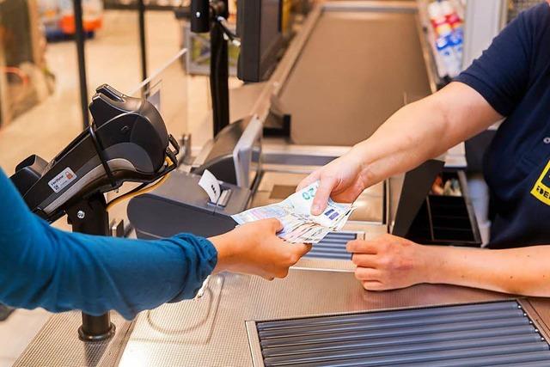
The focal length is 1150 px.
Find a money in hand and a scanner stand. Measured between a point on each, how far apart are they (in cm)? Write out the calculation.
Money in hand: pixel (301, 217), depth ~ 172.7 cm
Scanner stand: pixel (93, 225), depth ~ 151.7 cm
Offset in the image plane ~ 27.8 cm
Depth offset = 172.7 - 151.7 = 21.0 cm
Total distance = sqrt(offset in the image plane**2 + depth offset**2) = sqrt(27.8**2 + 21.0**2) = 34.8 cm
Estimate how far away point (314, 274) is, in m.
1.81
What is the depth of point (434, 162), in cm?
198.2
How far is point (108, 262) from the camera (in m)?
1.28
